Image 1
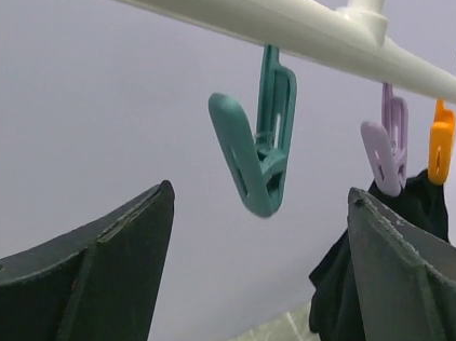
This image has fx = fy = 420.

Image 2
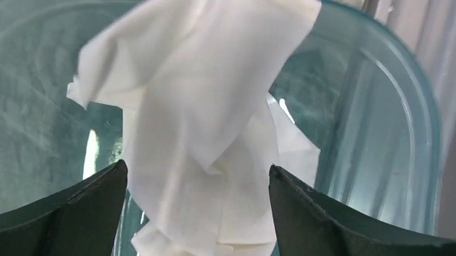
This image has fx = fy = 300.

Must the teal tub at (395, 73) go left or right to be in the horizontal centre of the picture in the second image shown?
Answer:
left
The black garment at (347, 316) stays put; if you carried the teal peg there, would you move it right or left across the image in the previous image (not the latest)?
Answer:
right
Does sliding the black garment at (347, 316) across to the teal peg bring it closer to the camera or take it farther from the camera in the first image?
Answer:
closer
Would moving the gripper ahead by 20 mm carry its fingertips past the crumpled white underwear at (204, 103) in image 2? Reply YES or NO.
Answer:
NO
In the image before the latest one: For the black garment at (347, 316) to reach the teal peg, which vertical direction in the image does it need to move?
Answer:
up
